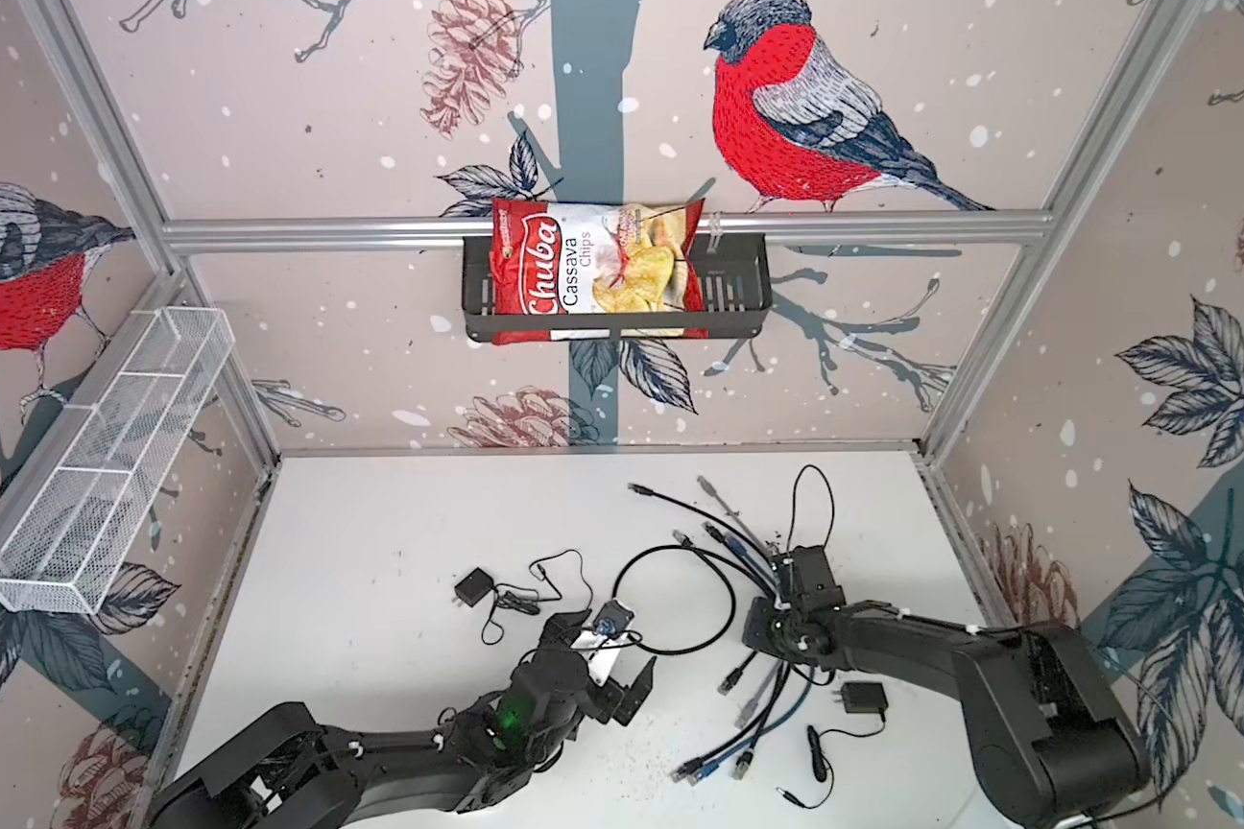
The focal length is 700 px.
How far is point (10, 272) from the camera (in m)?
0.732
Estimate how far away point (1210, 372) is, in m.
0.728
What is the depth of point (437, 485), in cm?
123.7
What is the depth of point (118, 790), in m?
0.867
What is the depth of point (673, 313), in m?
0.913
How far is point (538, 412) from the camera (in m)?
1.242
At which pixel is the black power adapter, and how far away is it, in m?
(473, 586), 1.040 m
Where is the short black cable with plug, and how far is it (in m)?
(821, 766), 0.865 m
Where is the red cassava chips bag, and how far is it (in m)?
(548, 256), 0.909 m
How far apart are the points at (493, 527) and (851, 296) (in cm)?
66.6
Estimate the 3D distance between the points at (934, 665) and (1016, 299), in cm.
73.2
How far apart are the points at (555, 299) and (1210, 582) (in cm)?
79.6
